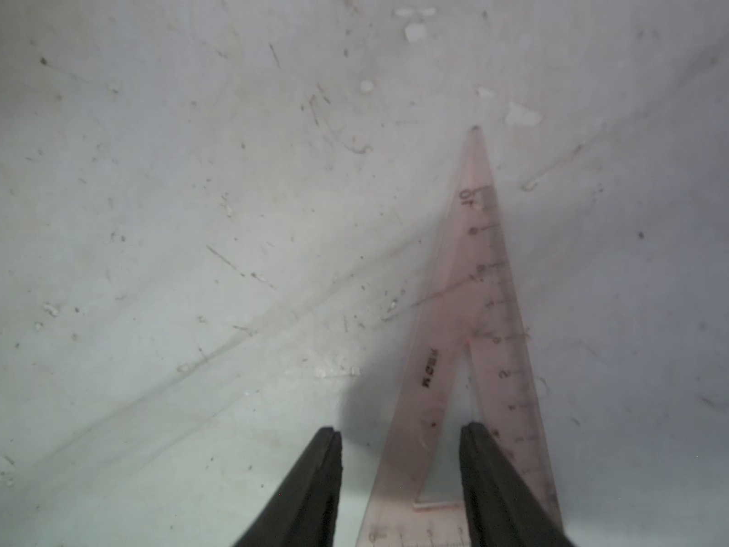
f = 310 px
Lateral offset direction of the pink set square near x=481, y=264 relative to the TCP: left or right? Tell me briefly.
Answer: Should be right.
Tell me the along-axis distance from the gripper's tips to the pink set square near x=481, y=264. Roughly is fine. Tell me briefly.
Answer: Something like 2 cm.
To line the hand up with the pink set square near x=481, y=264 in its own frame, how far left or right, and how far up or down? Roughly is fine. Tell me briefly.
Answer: The gripper should go 2 cm right and 5 cm up.
